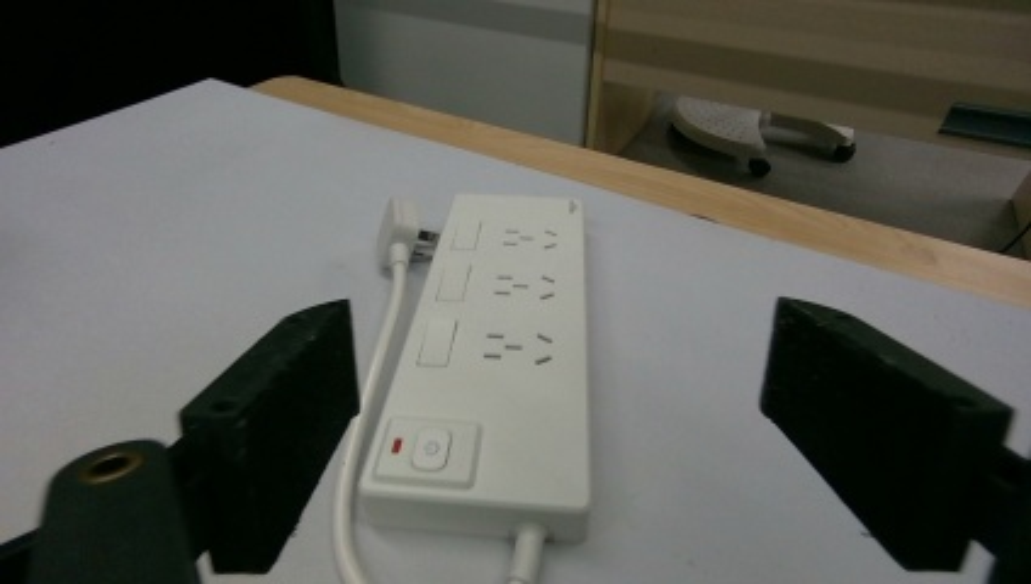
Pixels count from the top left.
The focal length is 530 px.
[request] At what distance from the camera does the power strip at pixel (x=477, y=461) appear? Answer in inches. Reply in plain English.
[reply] From the viewpoint of this photo, the power strip at pixel (x=477, y=461) is 7.9 in away.
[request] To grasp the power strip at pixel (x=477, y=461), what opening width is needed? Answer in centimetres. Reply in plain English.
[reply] The real width of the power strip at pixel (x=477, y=461) is roughly 8.4 cm.
